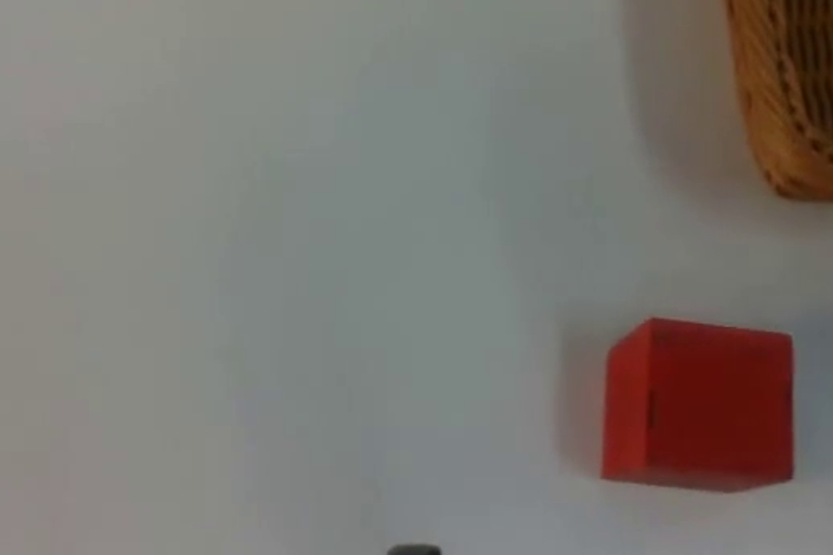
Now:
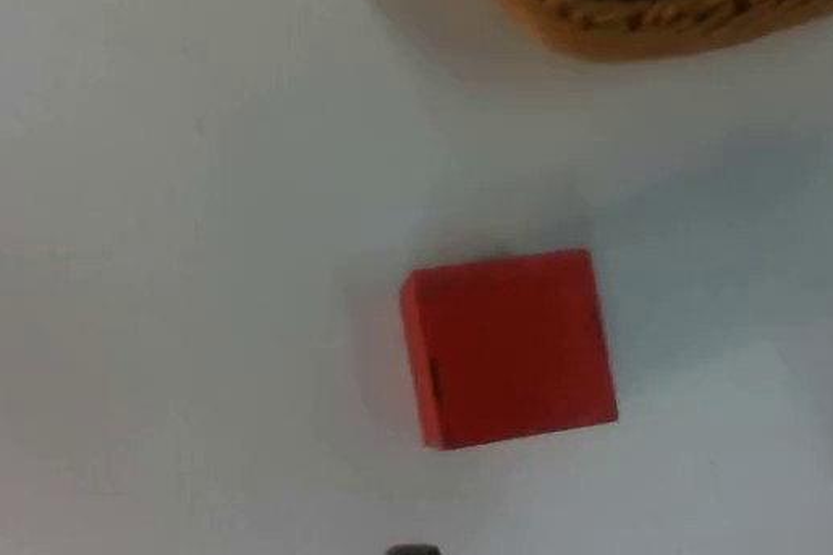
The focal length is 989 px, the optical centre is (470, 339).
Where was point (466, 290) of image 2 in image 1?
[690, 342]
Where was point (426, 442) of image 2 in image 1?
[603, 474]
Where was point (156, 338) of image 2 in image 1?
[405, 334]
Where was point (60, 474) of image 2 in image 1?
[304, 422]
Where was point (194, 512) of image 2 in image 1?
[401, 483]
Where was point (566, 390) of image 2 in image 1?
[756, 444]
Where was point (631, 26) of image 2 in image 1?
out of view
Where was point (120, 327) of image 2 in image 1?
[380, 317]
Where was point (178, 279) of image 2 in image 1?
[434, 291]
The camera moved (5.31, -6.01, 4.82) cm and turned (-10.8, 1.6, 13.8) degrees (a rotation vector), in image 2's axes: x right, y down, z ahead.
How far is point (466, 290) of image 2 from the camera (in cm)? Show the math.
Match in image 1: (690, 342)
Lens distortion: small
With the camera's turn undone = (690, 342) rotated by (10.8, -1.6, -13.8) degrees = (638, 105)
Parallax in y = 105 - 290 = -185 px
Pixels from centre = 105 - 339 = -234 px
Depth = (focal length × move down - pixels from centre × move ahead) / parallax = (989 × (-6.01) - (-234) × 4.82) / (-185) = (-5943.89 - (-1127.88)) / (-185) = -4816.01 / (-185) = 26.0 cm
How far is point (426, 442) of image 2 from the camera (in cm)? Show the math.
Match in image 1: (603, 474)
Lens distortion: small
With the camera's turn undone = (603, 474) rotated by (10.8, -1.6, -13.8) degrees = (580, 256)
Parallax in y = 256 - 442 = -186 px
Pixels from centre = 256 - 339 = -83 px
Depth = (focal length × move down - pixels from centre × move ahead) / parallax = (989 × (-6.01) - (-83) × 4.82) / (-186) = (-5943.89 - (-400.06)) / (-186) = -5543.83 / (-186) = 29.8 cm
